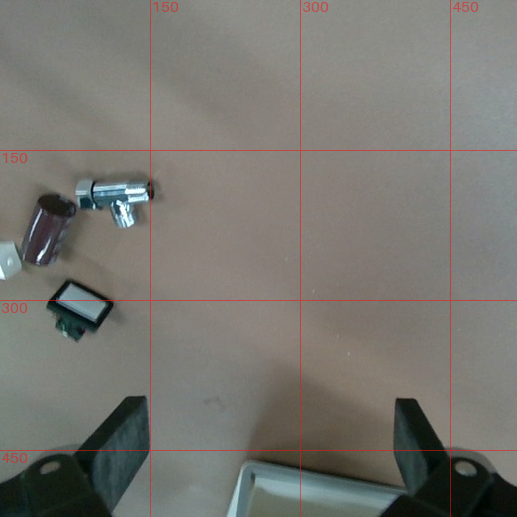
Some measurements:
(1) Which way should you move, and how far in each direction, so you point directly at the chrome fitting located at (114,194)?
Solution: Needs 135 mm to the left and 102 mm up to point at the chrome fitting located at (114,194).
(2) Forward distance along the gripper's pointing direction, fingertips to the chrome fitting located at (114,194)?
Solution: 175 mm along the approach axis.
